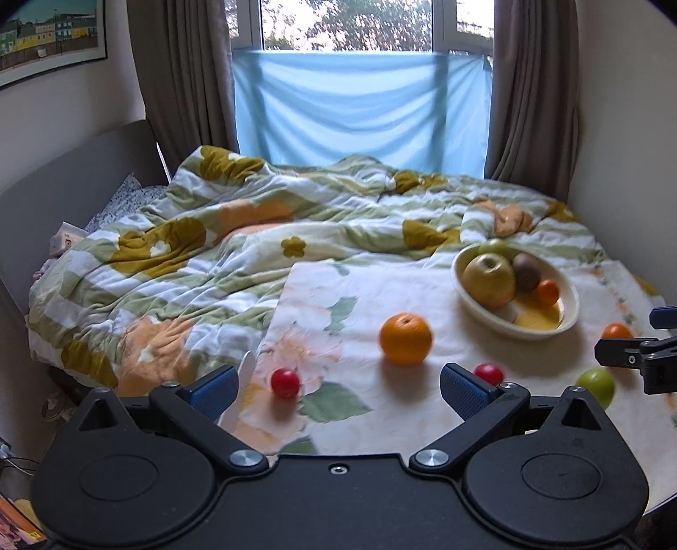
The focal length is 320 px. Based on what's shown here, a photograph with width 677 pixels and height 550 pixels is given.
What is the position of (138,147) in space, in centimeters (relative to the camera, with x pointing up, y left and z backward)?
(71.4, 97.0, -117.2)

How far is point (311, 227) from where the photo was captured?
85.3 centimetres

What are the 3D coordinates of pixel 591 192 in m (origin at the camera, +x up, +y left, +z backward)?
(0.456, -1.113, -1.005)

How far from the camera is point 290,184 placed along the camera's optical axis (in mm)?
941

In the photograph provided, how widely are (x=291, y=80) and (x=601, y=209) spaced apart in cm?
154.8

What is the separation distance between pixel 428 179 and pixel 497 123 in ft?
1.618

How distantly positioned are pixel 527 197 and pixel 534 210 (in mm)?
176

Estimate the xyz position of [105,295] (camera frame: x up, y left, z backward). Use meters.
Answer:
(0.001, 0.622, -0.675)

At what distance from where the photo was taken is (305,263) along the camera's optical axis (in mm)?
486

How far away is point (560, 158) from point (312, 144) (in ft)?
4.155

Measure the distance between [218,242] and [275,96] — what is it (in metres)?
0.950

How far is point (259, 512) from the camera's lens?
46 mm

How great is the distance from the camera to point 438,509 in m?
0.046

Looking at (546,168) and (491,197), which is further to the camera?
(546,168)

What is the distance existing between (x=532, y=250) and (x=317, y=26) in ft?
4.523

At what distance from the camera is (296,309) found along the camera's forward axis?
0.406 metres

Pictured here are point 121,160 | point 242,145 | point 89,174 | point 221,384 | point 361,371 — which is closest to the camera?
point 221,384

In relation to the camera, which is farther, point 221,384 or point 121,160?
point 121,160

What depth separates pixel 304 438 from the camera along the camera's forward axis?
272mm

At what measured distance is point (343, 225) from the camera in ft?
2.795

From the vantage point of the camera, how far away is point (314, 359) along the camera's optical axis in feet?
1.127

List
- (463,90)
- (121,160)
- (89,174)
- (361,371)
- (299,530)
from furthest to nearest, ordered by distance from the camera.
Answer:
1. (463,90)
2. (121,160)
3. (89,174)
4. (361,371)
5. (299,530)

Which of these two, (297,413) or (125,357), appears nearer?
(297,413)
